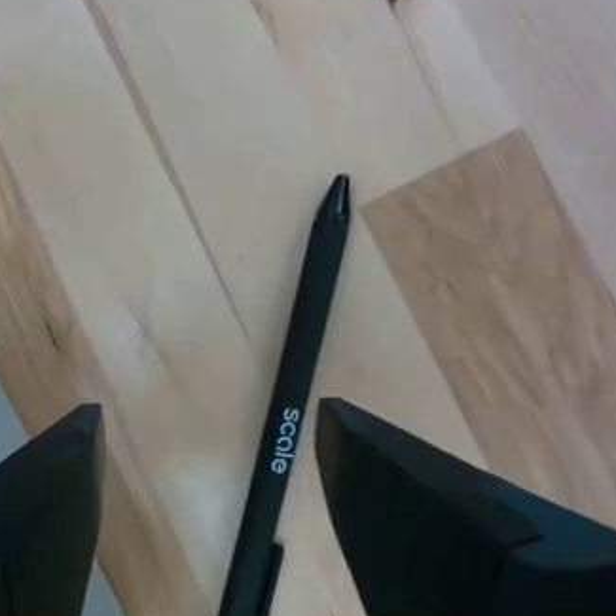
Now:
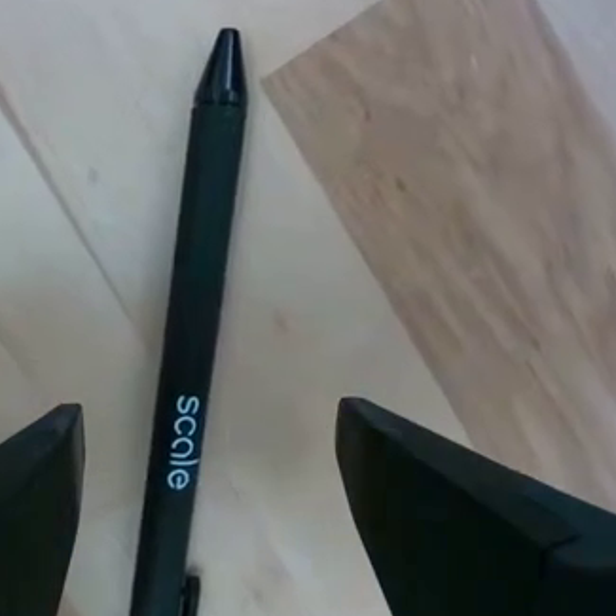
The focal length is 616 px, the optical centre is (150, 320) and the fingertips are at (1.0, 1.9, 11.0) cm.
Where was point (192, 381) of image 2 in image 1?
[295, 399]
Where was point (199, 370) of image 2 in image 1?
[301, 391]
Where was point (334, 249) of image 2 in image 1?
[401, 323]
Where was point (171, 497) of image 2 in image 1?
[271, 479]
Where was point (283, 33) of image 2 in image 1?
[377, 177]
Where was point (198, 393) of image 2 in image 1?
[298, 407]
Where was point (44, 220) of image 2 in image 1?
[203, 284]
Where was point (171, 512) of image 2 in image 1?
[269, 492]
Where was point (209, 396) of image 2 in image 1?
[306, 410]
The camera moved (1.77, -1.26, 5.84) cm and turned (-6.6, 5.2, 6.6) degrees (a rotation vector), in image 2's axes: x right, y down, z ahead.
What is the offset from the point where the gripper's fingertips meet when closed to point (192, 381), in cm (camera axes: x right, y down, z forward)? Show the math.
In image 1: (295, 399)
Lens distortion: small
With the camera's turn undone = (295, 399) rotated by (6.6, -5.2, -6.6) degrees = (240, 313)
Parallax in y = 313 - 381 = -68 px
Pixels from centre = 313 - 320 = -7 px
Depth = (focal length * move down - pixels from centre * move ahead) / parallax = (616 * (-1.26) - (-7) * 5.84) / (-68) = (-776.16 - (-40.88)) / (-68) = -735.28 / (-68) = 10.8 cm
Right of the camera = (x - centre x) * depth / focal length = (192 - 150) * 10.8 / 616 = 0.7 cm
Down from the camera = (y - centre y) * depth / focal length = (381 - 320) * 10.8 / 616 = 1.1 cm
From the fingertips = (right, down, depth) - fingertips = (0.7, 1.1, 10.8) - (1.0, 1.9, 11.0) = (-0.3, -0.8, -0.2) cm
Would the fingertips close on that exact spot? yes
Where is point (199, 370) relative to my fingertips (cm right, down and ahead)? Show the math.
In image 1: (301, 391)
Lens distortion: small
With the camera's turn undone = (301, 391) rotated by (6.6, -5.2, -6.6) degrees = (245, 305)
Parallax in y = 305 - 370 = -65 px
Pixels from centre = 305 - 320 = -15 px
Depth = (focal length * move down - pixels from centre * move ahead) / parallax = (616 * (-1.26) - (-15) * 5.84) / (-65) = (-776.16 - (-87.6)) / (-65) = -688.56 / (-65) = 10.6 cm
Right of the camera = (x - centre x) * depth / focal length = (199 - 150) * 10.6 / 616 = 0.8 cm
Down from the camera = (y - centre y) * depth / focal length = (370 - 320) * 10.6 / 616 = 0.9 cm
From the fingertips = (right, down, depth) - fingertips = (0.8, 0.9, 10.6) - (1.0, 1.9, 11.0) = (-0.2, -1.0, -0.4) cm
Would the fingertips close on that exact spot? maybe
